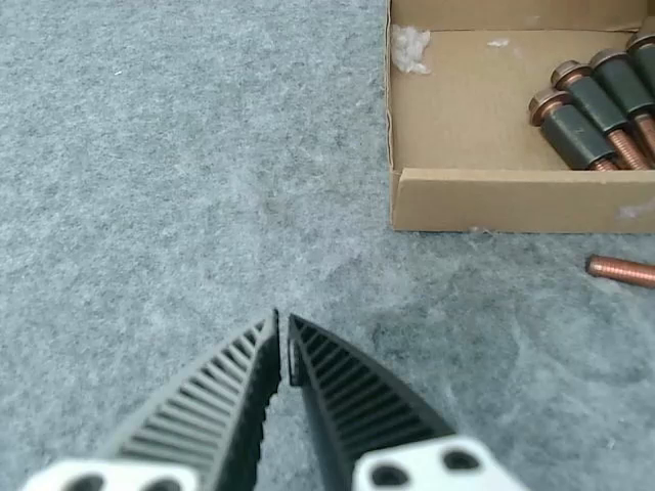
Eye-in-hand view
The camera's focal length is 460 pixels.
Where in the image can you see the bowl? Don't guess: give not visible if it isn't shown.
not visible
What's the straight distance from the box at (512, 199) over to point (36, 282), in cm? Don't guess: give not visible if it isn't shown.
21.1
Looking at this photo, would you say point (35, 268) is nearer to the camera than point (242, 122)?
Yes
